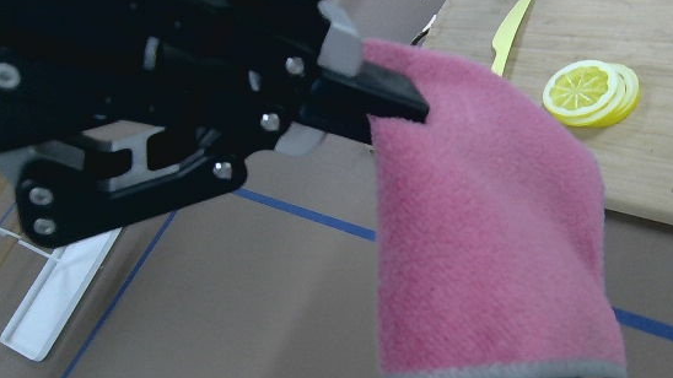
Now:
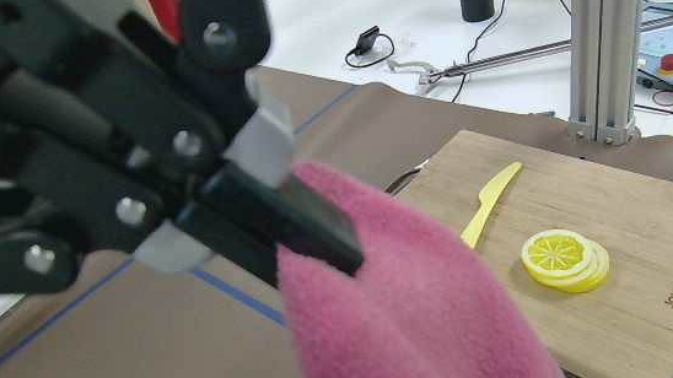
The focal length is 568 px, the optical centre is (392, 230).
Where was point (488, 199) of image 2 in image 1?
[502, 45]
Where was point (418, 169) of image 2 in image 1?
[426, 31]
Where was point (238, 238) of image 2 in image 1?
moved
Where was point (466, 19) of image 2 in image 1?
out of view
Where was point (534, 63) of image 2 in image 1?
out of view
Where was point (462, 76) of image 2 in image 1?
out of view
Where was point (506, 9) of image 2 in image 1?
out of view
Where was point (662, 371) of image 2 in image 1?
out of view
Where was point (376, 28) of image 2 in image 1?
out of view
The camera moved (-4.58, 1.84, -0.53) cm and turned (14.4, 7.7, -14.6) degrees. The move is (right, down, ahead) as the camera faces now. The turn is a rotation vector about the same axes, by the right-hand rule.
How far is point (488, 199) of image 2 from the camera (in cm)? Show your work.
Same point in image 1: (502, 45)
Lens distortion: small
With the camera's turn undone = (502, 45) rotated by (-14.4, -7.7, 14.6) degrees = (445, 216)
Parallax in x = 445 - 488 = -43 px
Pixels from centre = 445 - 392 = 53 px
Depth = (focal length * move right - pixels from centre * move ahead) / parallax = (568 * (-4.58) - 53 * (-0.53)) / (-43) = (-2601.44 - (-28.09)) / (-43) = -2573.35 / (-43) = 59.8 cm
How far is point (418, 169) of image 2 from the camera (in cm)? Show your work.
Same point in image 1: (426, 31)
Lens distortion: small
With the camera's turn undone = (426, 31) rotated by (-14.4, -7.7, 14.6) degrees = (379, 185)
Parallax in x = 379 - 418 = -39 px
Pixels from centre = 379 - 392 = -13 px
Depth = (focal length * move right - pixels from centre * move ahead) / parallax = (568 * (-4.58) - (-13) * (-0.53)) / (-39) = (-2601.44 - 6.89) / (-39) = -2608.33 / (-39) = 66.9 cm
